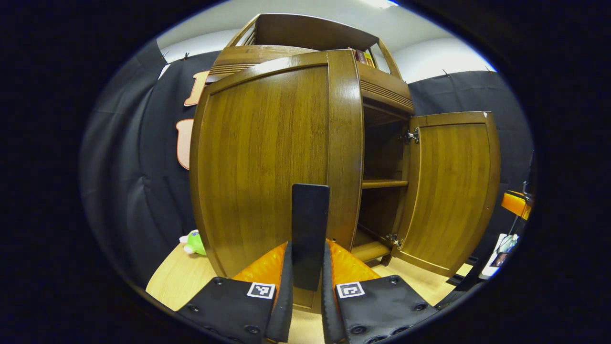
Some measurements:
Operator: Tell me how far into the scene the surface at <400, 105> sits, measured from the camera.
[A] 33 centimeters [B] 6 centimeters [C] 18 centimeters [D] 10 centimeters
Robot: [A]
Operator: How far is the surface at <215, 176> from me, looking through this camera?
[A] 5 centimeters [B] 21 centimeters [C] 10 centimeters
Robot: [B]
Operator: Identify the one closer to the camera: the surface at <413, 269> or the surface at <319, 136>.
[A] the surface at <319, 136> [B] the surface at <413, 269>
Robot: [A]
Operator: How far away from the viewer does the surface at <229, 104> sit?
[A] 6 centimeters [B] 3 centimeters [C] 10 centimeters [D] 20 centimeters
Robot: [D]
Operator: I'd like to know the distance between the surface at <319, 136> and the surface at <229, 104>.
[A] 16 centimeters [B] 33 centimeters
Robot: [A]
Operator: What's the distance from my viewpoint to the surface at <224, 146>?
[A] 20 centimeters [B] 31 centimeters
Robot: [A]
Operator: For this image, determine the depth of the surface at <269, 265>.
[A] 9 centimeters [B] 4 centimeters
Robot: [A]
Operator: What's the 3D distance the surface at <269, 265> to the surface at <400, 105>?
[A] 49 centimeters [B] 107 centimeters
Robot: [A]
